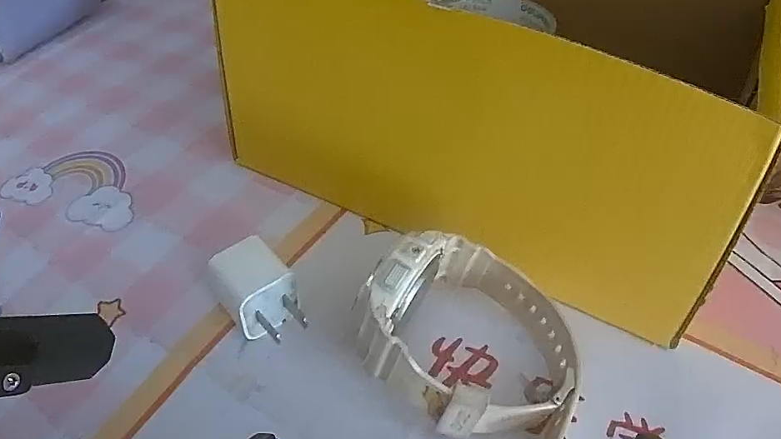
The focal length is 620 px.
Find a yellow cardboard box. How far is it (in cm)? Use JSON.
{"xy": [473, 98], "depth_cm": 21.8}
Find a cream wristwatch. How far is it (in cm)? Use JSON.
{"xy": [463, 347], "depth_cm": 24.9}
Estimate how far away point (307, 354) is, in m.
0.240
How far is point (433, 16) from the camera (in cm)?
20.1
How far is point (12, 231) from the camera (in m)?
0.267
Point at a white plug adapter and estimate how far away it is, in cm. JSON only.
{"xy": [256, 296], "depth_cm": 22.7}
